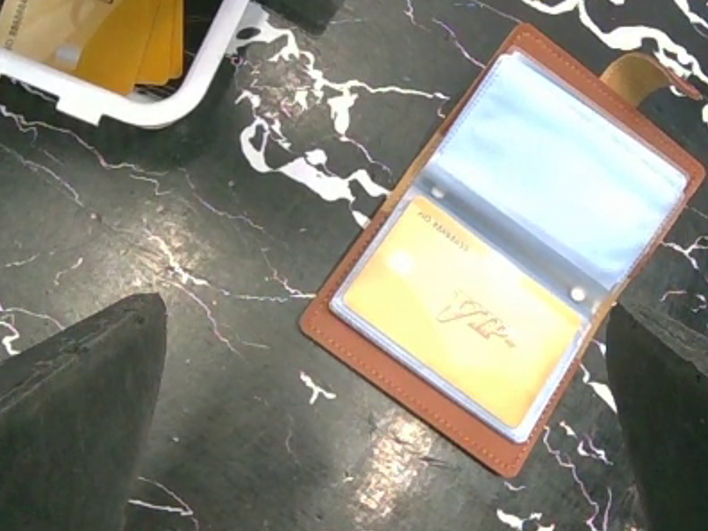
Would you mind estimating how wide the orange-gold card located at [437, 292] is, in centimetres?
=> Around 5.9cm
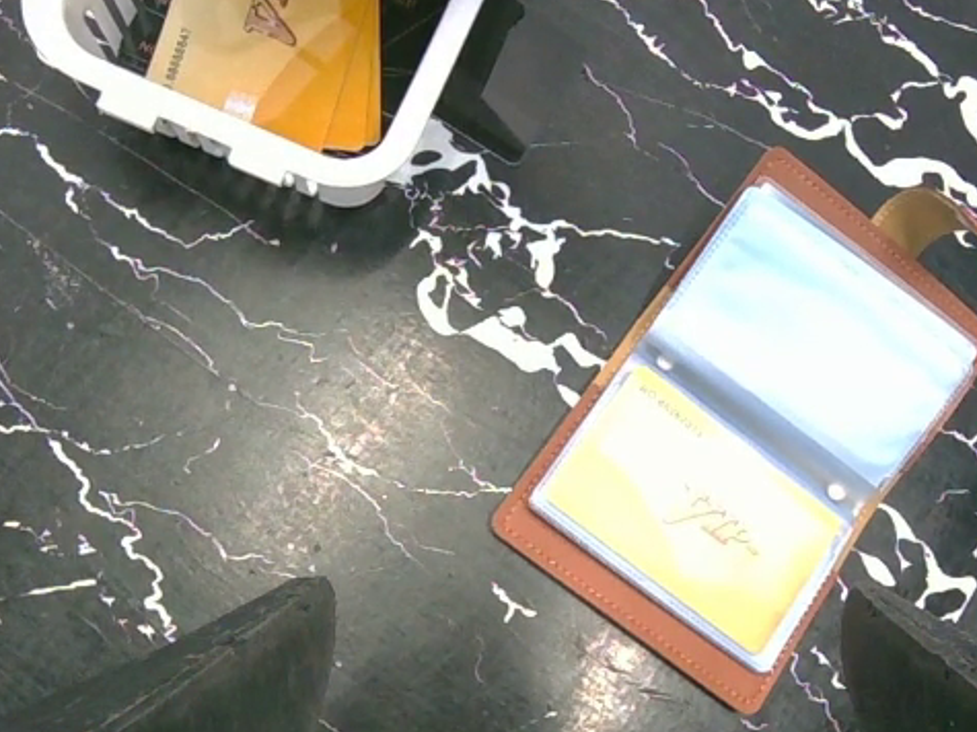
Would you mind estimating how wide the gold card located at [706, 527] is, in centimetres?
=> Around 5.8cm
